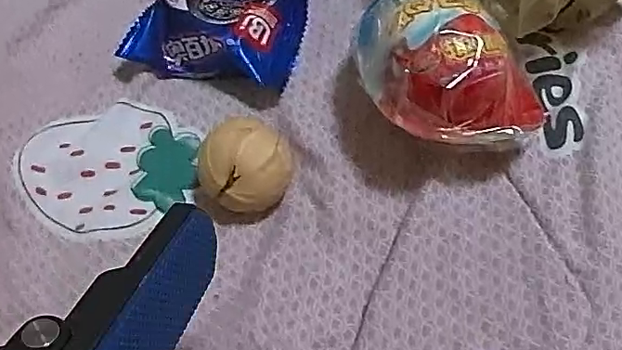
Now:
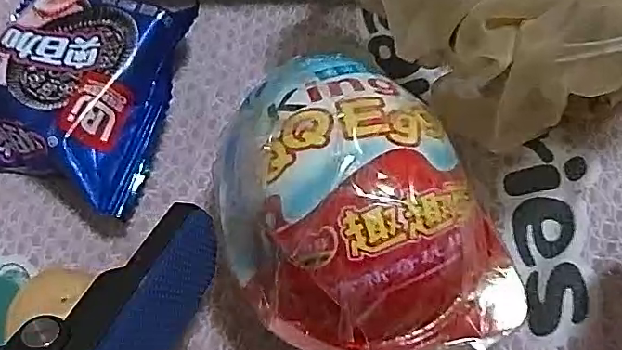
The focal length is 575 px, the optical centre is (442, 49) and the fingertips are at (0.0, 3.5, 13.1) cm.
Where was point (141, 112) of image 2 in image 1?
[287, 28]
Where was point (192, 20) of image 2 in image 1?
out of view
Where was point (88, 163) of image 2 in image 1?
[253, 57]
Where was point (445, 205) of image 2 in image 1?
[496, 41]
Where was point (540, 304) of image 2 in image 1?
[553, 131]
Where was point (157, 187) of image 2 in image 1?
[297, 76]
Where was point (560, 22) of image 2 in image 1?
out of view
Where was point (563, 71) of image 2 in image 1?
out of view
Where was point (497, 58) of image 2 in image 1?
out of view
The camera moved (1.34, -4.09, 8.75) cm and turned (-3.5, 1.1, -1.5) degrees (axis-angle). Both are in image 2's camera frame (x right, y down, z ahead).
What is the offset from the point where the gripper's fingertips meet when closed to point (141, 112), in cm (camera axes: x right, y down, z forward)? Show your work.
Same point in image 1: (287, 28)
Lens distortion: too large to triangulate
Depth ~ 13.7 cm
Right of the camera ~ -8.0 cm
Down from the camera ~ 1.7 cm
Offset = (right, down, depth) - fingertips = (-8.0, 1.7, 13.7) - (0.0, 3.5, 13.1) = (-8.0, -1.8, 0.6) cm
Would the fingertips close on that exact spot? no
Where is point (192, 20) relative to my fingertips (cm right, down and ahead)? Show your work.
Same point in image 1: out of view, so can't triangulate
Depth ~ 16.1 cm
Right of the camera ~ -7.5 cm
Down from the camera ~ -0.9 cm
Offset = (right, down, depth) - fingertips = (-7.5, -0.9, 16.1) - (0.0, 3.5, 13.1) = (-7.5, -4.4, 3.0) cm
Would the fingertips close on that exact spot? no
